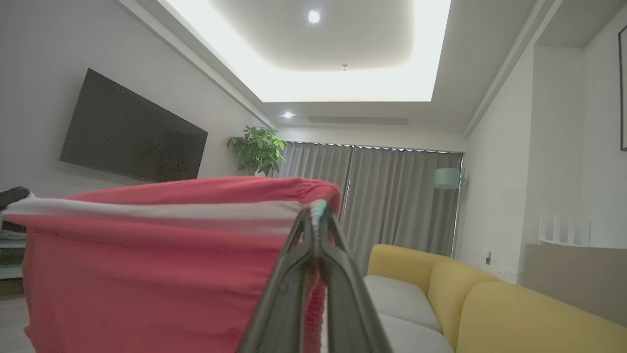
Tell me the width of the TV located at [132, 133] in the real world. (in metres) 0.722 metres
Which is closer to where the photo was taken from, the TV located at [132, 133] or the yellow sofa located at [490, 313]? The yellow sofa
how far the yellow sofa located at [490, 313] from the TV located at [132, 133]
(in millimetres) 2719 millimetres
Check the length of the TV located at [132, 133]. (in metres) 1.180 metres
